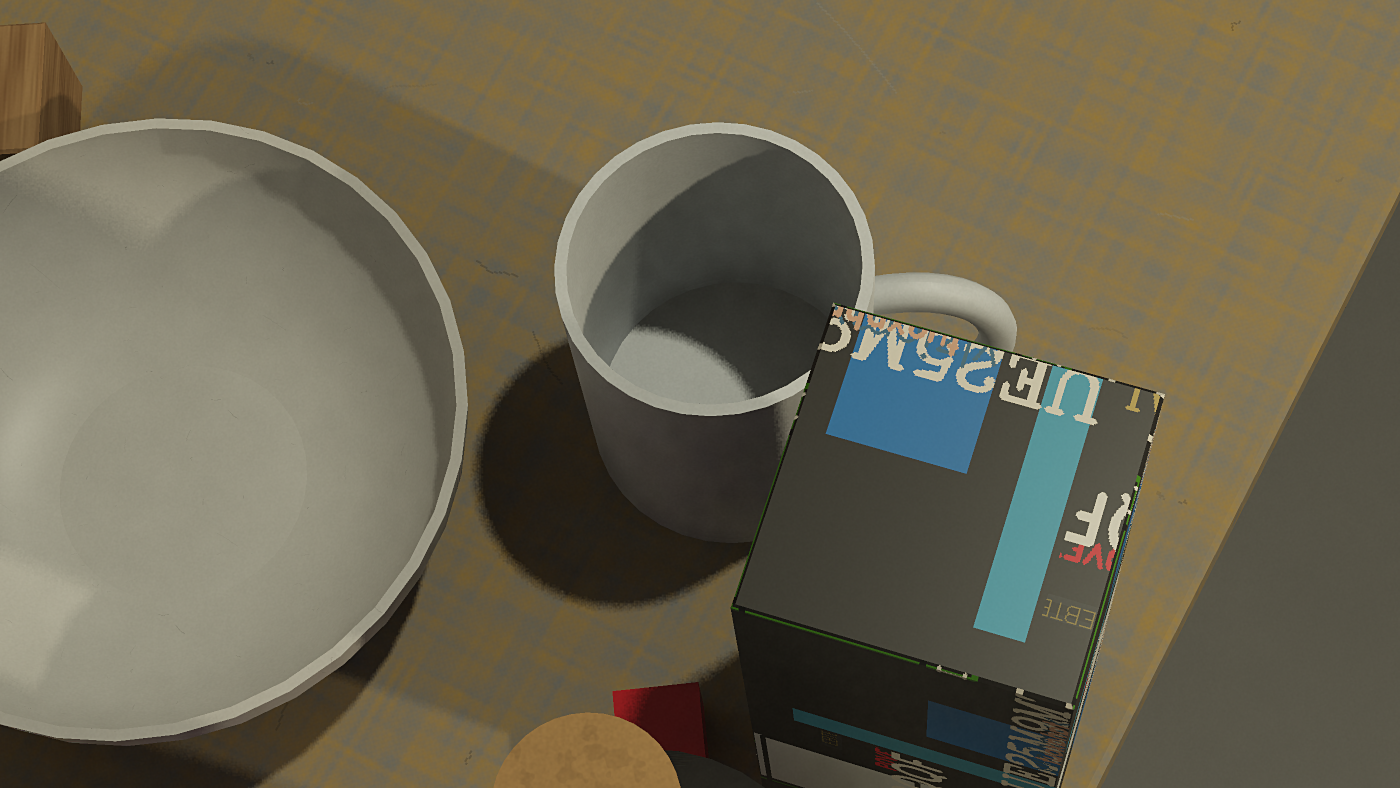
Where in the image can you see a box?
(936,562)

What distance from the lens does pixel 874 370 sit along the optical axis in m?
0.57

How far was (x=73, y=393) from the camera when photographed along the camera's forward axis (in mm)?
790

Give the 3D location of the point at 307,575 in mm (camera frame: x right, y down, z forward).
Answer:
(-108, 50, 765)

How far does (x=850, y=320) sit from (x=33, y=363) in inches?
12.01

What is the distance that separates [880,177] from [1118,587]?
139 mm

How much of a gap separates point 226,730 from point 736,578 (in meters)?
0.14

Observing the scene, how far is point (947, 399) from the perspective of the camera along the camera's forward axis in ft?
1.87

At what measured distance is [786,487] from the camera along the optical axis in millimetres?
564

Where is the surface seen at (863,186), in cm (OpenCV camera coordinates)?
(4.7, -6.0, 80.4)

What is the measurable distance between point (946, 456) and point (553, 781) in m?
0.15

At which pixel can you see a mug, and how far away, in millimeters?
(720,312), 788 millimeters

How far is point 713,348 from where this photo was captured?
0.78 meters

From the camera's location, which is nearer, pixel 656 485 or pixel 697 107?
pixel 656 485

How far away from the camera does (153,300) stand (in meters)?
0.79

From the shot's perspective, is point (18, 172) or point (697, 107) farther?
point (697, 107)

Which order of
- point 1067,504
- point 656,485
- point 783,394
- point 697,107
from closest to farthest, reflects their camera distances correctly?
point 1067,504, point 783,394, point 656,485, point 697,107

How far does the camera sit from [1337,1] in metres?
0.82

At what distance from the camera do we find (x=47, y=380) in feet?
2.59
